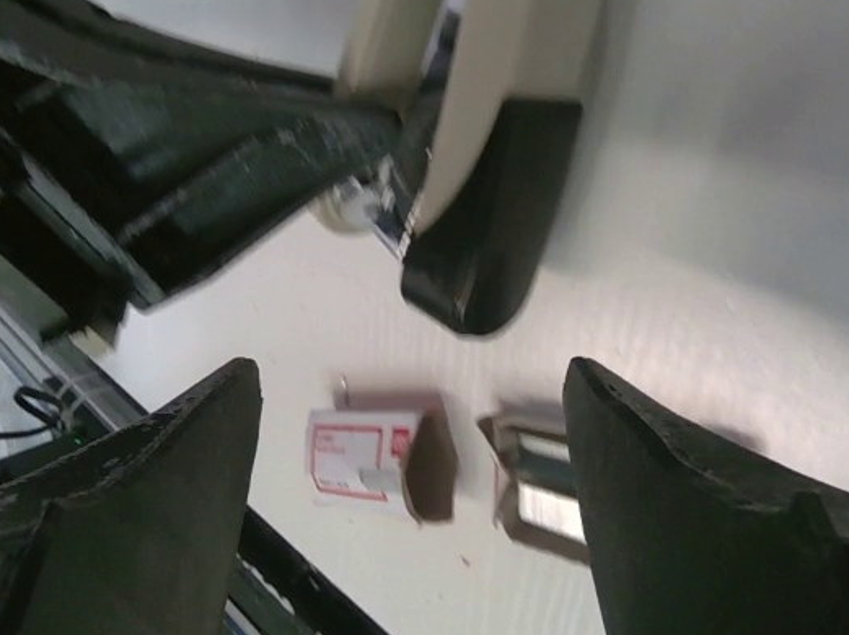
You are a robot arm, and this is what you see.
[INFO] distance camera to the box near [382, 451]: 247 millimeters
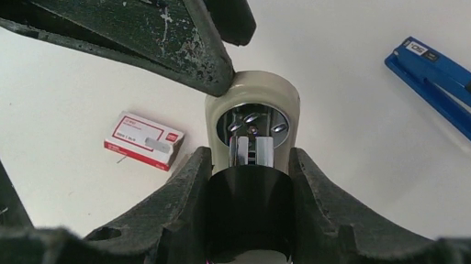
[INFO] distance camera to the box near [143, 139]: 380 millimeters
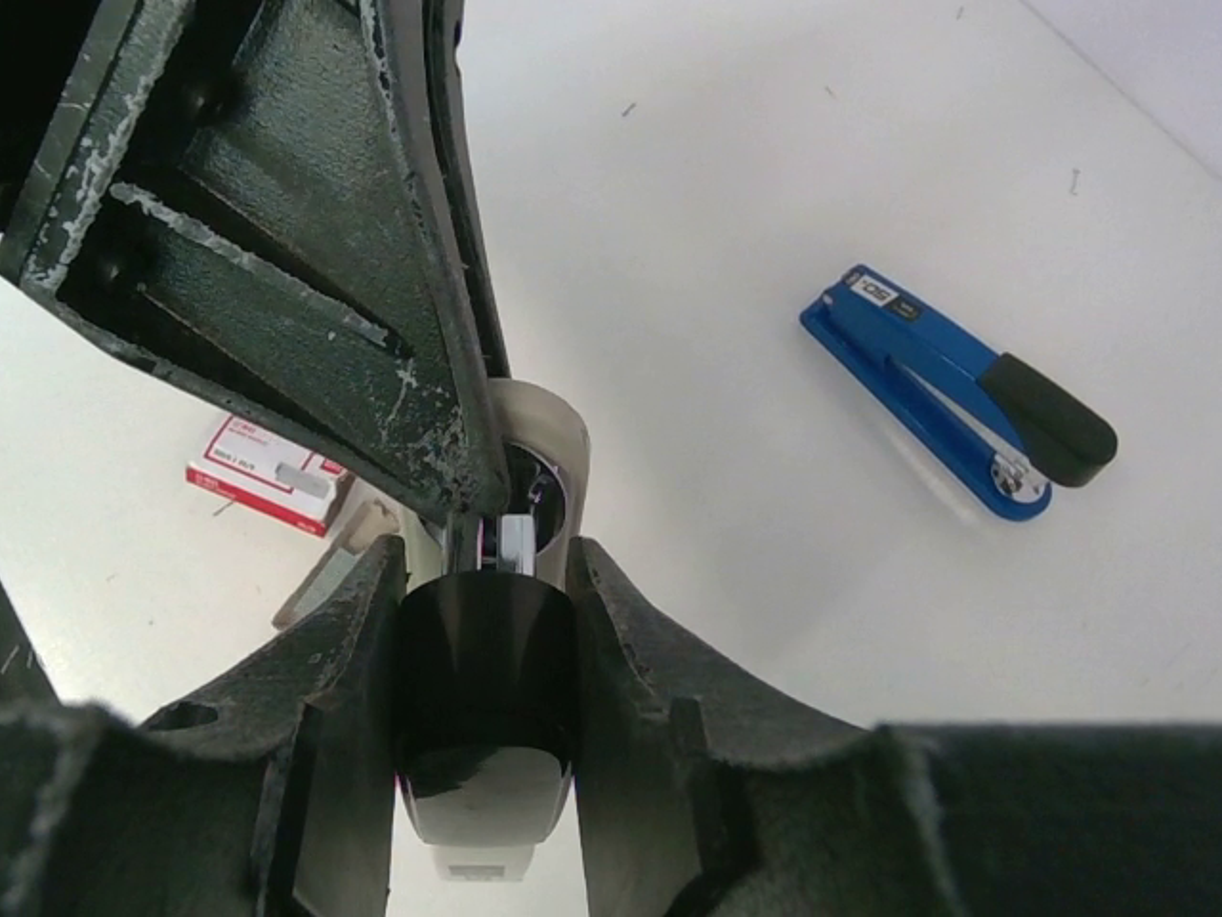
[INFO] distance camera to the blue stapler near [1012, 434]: 375 millimeters
